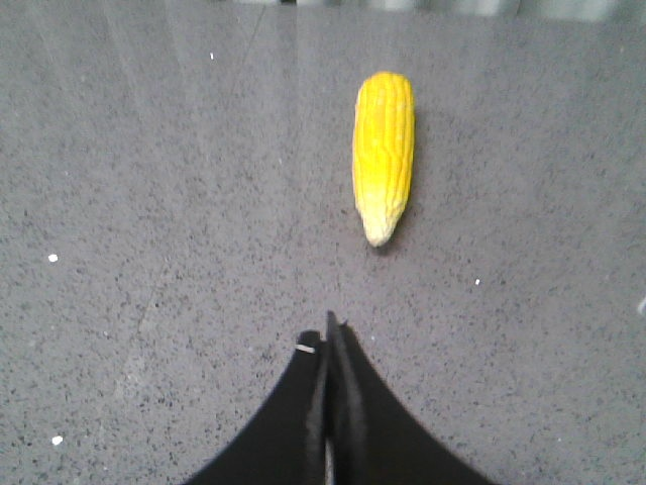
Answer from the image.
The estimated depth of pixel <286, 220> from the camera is 38.2 cm.
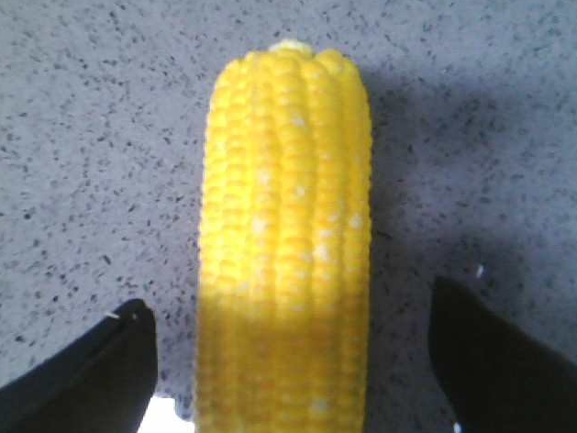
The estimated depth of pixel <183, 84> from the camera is 17.1 cm.
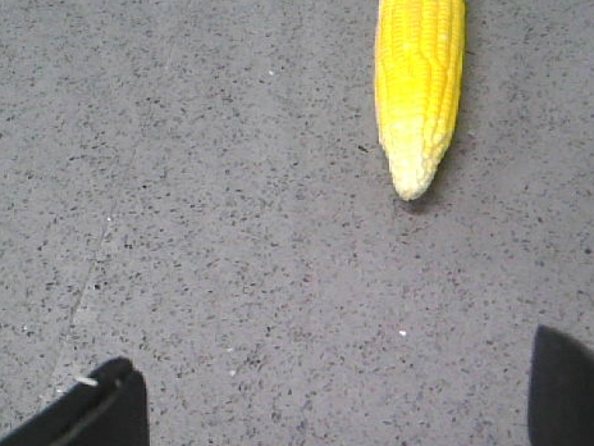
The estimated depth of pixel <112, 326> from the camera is 28.7 cm.
